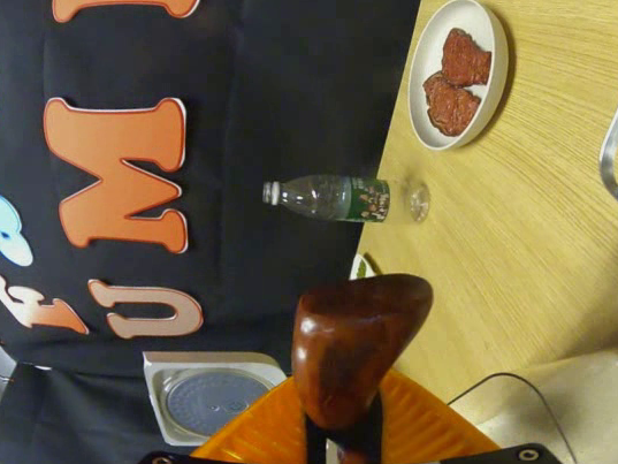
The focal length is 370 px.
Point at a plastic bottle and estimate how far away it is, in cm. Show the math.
Pixel: (322, 197)
Opposite edges: (263, 194), (389, 200)
Apparent span = √((389 − 263)² + (200 − 194)²) = 126 px
Physical span ≈ 15.2 cm
Depth = focal length × physical span ÷ apparent span = 370 × 15.2 ÷ 126 = 44.6 cm
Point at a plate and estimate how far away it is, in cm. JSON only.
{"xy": [460, 13], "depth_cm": 36.8}
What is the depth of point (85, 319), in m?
0.792
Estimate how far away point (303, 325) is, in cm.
8.5
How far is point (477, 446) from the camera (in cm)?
7.7
